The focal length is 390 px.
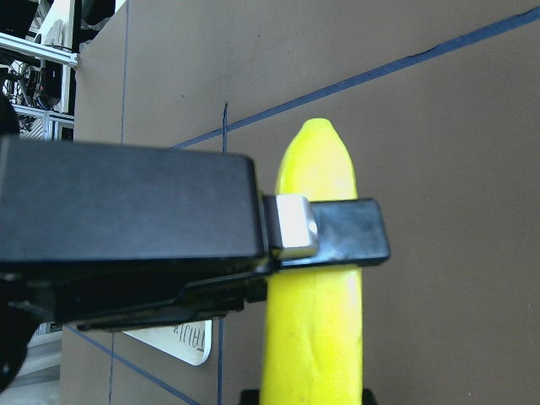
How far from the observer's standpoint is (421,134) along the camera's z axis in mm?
334

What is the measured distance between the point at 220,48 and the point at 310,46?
0.194 meters

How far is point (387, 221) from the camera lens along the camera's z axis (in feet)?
1.156

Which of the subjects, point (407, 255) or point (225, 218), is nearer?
point (225, 218)

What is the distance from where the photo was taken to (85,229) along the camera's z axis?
3.59 inches

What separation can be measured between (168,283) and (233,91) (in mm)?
471

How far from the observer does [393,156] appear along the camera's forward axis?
35.2cm

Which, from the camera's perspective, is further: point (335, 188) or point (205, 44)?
point (205, 44)

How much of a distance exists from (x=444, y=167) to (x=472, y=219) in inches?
1.87

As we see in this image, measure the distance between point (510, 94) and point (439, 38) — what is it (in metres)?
0.081

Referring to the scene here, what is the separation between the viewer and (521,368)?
266 mm

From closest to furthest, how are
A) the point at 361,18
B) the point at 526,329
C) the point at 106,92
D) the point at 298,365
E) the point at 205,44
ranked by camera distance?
the point at 298,365 < the point at 526,329 < the point at 361,18 < the point at 205,44 < the point at 106,92

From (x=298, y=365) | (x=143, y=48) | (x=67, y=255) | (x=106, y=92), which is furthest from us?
(x=106, y=92)

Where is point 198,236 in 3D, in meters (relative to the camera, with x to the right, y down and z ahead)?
(-0.019, 0.009, 0.100)

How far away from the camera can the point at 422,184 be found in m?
0.330

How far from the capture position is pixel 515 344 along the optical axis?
0.270 metres

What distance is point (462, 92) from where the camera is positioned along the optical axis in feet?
1.017

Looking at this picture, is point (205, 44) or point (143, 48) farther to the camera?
point (143, 48)

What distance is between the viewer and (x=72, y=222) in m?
0.090

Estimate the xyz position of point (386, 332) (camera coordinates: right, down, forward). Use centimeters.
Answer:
(10.2, 11.6, 34.5)

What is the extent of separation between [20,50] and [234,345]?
107.4cm

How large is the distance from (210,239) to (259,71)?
1.463ft

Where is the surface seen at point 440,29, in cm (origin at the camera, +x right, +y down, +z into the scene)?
(14.2, -14.5, 32.8)
